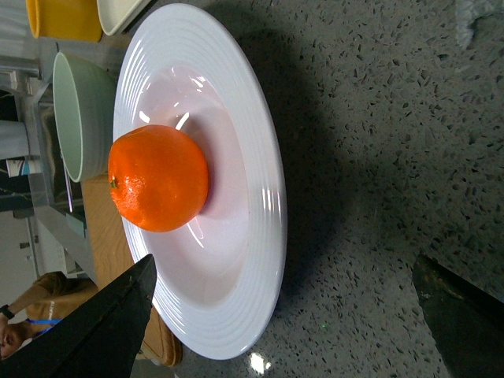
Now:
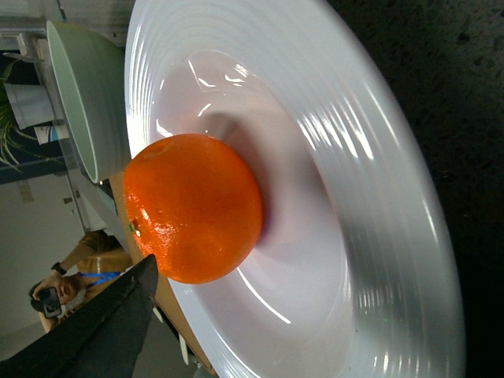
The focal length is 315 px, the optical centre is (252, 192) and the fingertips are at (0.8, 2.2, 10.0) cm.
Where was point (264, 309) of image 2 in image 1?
[198, 256]
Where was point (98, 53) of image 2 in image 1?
[97, 77]
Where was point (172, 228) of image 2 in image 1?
[142, 179]
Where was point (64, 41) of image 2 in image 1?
[71, 65]
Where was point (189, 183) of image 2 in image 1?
[158, 149]
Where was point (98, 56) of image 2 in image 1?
[96, 79]
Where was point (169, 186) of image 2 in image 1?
[144, 150]
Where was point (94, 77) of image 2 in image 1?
[91, 92]
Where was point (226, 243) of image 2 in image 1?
[179, 194]
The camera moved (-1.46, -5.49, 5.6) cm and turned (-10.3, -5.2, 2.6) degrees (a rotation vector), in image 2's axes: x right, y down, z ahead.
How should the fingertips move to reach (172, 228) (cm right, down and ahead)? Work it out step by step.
Match in image 1: (142, 179)
Lens distortion: small
With the camera's turn undone = (142, 179) rotated by (10.3, 5.2, -2.6) degrees = (169, 127)
Disparity in y = 127 - 228 = -101 px
Pixels from centre = 127 - 192 = -65 px
Depth = (focal length * move down - pixels from centre * move ahead) / disparity = (315 * (-5.49) - (-65) * 5.6) / (-101) = (-1729.35 - (-364)) / (-101) = -1365.35 / (-101) = 13.5 cm
Right of the camera = (x - centre x) * depth / focal length = (172 - 252) * 13.5 / 315 = -3.4 cm
Down from the camera = (y - centre y) * depth / focal length = (228 - 192) * 13.5 / 315 = 1.5 cm
From the fingertips = (right, down, depth) - fingertips = (-3.4, 1.5, 13.5) - (0.8, 2.2, 10.0) = (-4.2, -0.7, 3.5) cm
Would the fingertips close on that exact spot? no
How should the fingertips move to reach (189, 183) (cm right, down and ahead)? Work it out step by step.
Match in image 1: (158, 149)
Lens distortion: small
With the camera's turn undone = (158, 149) rotated by (10.3, 5.2, -2.6) degrees = (182, 95)
Disparity in y = 95 - 183 = -88 px
Pixels from centre = 95 - 192 = -97 px
Depth = (focal length * move down - pixels from centre * move ahead) / disparity = (315 * (-5.49) - (-97) * 5.6) / (-88) = (-1729.35 - (-543.2)) / (-88) = -1186.15 / (-88) = 13.5 cm
Right of the camera = (x - centre x) * depth / focal length = (189 - 252) * 13.5 / 315 = -2.7 cm
Down from the camera = (y - centre y) * depth / focal length = (183 - 192) * 13.5 / 315 = -0.4 cm
From the fingertips = (right, down, depth) - fingertips = (-2.7, -0.4, 13.5) - (0.8, 2.2, 10.0) = (-3.5, -2.6, 3.5) cm
Would the fingertips close on that exact spot? no
